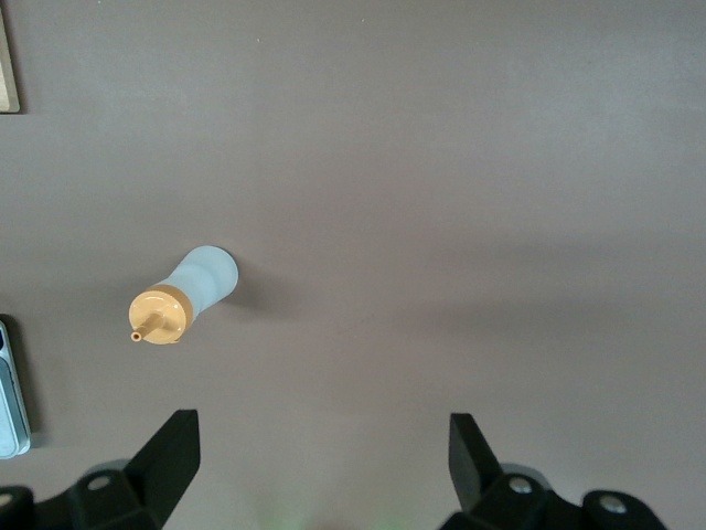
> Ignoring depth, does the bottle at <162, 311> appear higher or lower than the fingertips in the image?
higher
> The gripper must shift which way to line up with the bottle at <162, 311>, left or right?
left
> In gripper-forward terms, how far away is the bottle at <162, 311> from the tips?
22.2 cm
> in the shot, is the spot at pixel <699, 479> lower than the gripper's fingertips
yes
